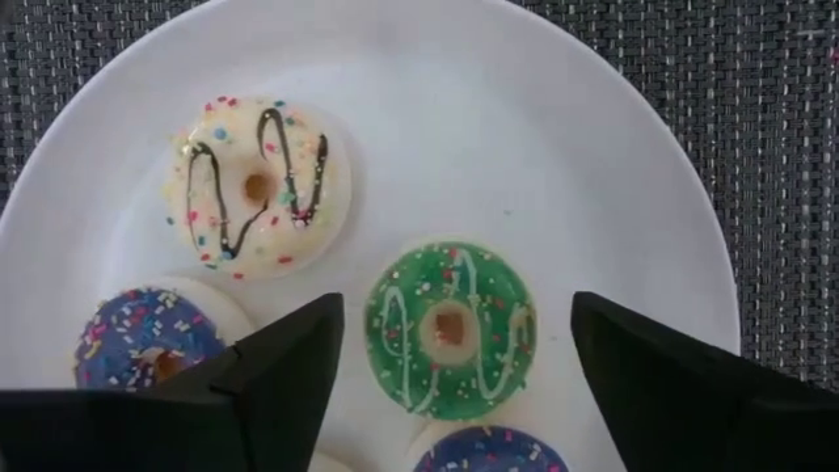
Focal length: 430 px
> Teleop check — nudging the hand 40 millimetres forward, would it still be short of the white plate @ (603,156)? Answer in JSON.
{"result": false}
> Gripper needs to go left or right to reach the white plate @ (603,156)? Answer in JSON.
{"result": "right"}
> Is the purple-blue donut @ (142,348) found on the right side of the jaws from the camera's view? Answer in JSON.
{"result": false}
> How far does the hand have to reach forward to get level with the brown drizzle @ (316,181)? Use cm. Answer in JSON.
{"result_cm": 1.0}
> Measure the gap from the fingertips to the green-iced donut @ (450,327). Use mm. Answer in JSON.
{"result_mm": 4}
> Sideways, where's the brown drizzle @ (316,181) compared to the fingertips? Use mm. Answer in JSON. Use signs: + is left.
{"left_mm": 37}
